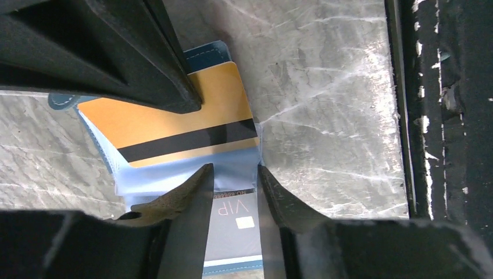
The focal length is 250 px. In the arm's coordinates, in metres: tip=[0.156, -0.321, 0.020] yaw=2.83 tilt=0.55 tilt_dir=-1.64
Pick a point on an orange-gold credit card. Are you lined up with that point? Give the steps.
Orange-gold credit card: at (156, 136)
Spot straight below the gripper: (236, 168)
Offset right in the image: about -0.044 m
Offset up in the image: about 0.020 m
Image right, in the arm's axes = (cos(yaw), sin(yaw)) = (cos(2.83), sin(2.83)) = (-0.952, 0.307)
Image up, in the arm's axes = (-sin(yaw), cos(yaw)) = (-0.307, -0.952)
Move = offset right * image right + offset up * image up = -0.044 * (-0.952, 0.307) + 0.020 * (-0.307, -0.952) = (0.036, -0.033) m
Target = tip + move = (0.156, -0.321) + (0.036, -0.033) = (0.192, -0.354) m
Distance to move = sqrt(0.036^2 + (-0.033)^2) = 0.049 m
Lined up (within 0.02 m)? 0.049 >= 0.02, so no
